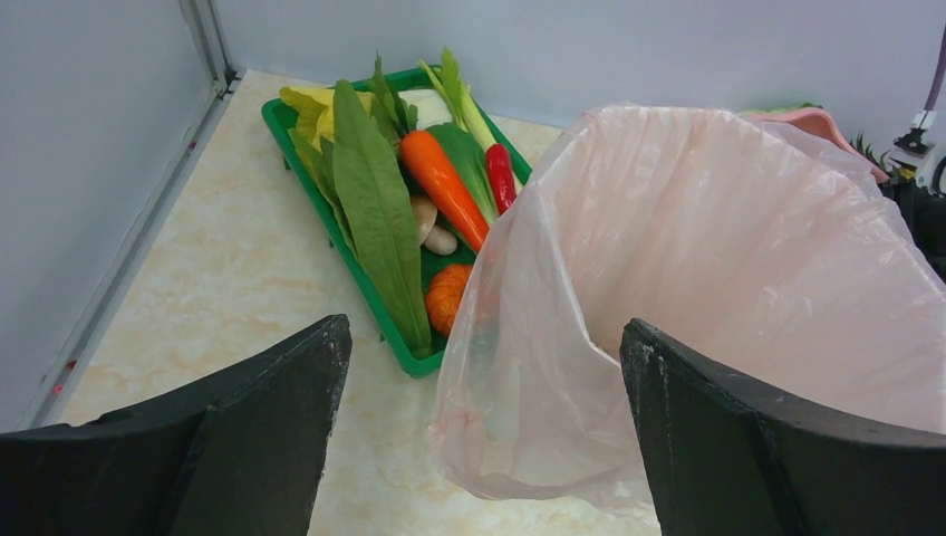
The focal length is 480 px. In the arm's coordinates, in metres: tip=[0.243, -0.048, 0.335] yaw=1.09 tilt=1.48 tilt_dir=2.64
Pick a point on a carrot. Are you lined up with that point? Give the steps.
Carrot: pixel (442, 189)
Where the gripper would land, going straight down: (410, 504)
Error right in the image ≈ 0.002 m
Error up in the image ≈ 0.274 m
Image right, in the arm's axes = (cos(yaw), sin(yaw)) = (cos(1.09), sin(1.09)) = (0.462, 0.887)
Image up, in the arm's axes = (-sin(yaw), cos(yaw)) = (-0.887, 0.462)
Move = error right × image right + error up × image up = 0.002 × (0.462, 0.887) + 0.274 × (-0.887, 0.462) = (-0.242, 0.128) m
New position = tip + move = (0.243, -0.048) + (-0.242, 0.128) = (0.001, 0.080) m
Distance to move = √((-0.242)² + 0.128²) = 0.274 m
Lined up (within 0.02 m)? 0.274 ≥ 0.02, so no
